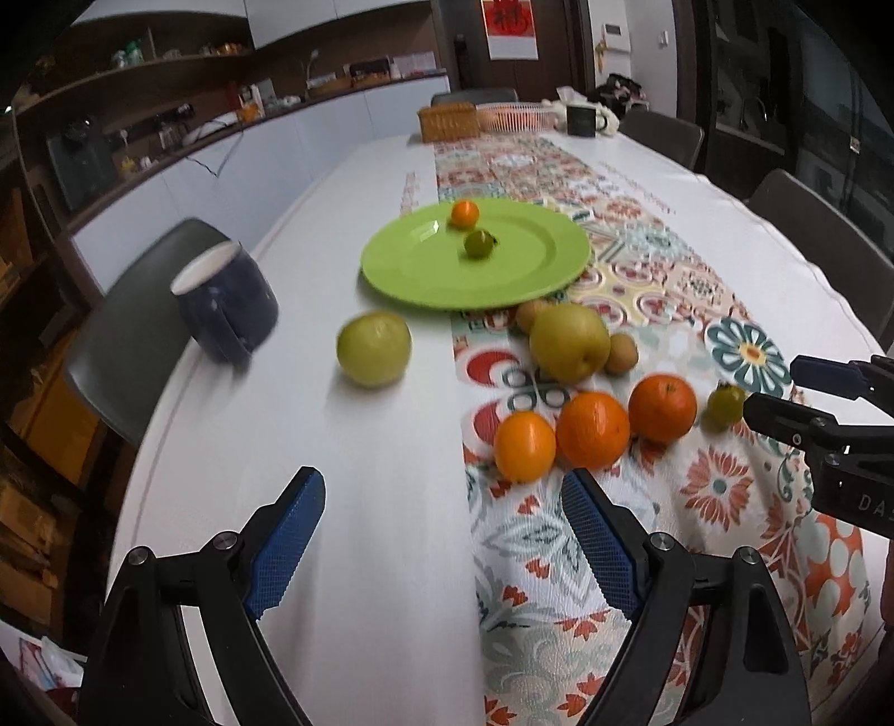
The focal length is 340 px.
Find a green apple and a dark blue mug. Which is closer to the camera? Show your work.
Green apple: pixel (569, 336), depth ~ 18.1 cm
Dark blue mug: pixel (224, 298), depth ~ 23.4 cm
Depths: 18.1 < 23.4
Closer: green apple
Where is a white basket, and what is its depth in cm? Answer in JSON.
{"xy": [495, 116], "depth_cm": 75.3}
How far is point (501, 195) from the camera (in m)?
0.429
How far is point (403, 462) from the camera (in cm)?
19.2
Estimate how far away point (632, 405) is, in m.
0.170
